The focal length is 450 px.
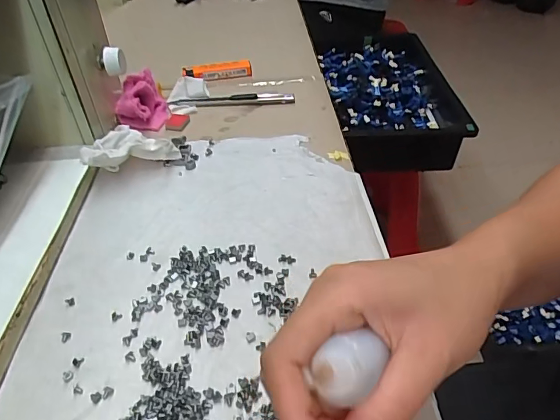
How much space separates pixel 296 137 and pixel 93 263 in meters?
0.205

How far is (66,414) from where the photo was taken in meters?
0.227

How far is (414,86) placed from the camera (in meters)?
0.906

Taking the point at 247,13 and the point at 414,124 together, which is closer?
the point at 247,13

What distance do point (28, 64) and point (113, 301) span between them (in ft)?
0.662

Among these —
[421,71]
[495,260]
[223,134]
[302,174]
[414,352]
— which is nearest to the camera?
[414,352]

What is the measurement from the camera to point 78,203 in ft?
1.146

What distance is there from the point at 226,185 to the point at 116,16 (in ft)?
1.893

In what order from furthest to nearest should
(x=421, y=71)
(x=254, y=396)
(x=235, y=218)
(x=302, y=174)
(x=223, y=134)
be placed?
(x=421, y=71)
(x=223, y=134)
(x=302, y=174)
(x=235, y=218)
(x=254, y=396)

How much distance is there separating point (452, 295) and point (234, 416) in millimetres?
124

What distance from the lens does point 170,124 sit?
0.439 metres

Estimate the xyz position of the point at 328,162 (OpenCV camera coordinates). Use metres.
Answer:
(0.042, -0.041, 0.383)

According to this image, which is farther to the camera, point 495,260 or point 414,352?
point 495,260

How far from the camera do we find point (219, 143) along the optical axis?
413 millimetres

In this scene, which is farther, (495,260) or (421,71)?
(421,71)

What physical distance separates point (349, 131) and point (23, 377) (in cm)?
58.8

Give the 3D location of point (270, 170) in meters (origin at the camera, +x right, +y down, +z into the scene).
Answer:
(-0.008, -0.033, 0.378)

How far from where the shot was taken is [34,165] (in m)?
0.367

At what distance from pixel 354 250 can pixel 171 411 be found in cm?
15.3

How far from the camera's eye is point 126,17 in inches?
30.68

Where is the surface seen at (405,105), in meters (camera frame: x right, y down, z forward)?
(0.241, -0.200, 0.859)

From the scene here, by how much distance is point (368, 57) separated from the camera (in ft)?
2.952

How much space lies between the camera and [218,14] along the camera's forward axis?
739mm
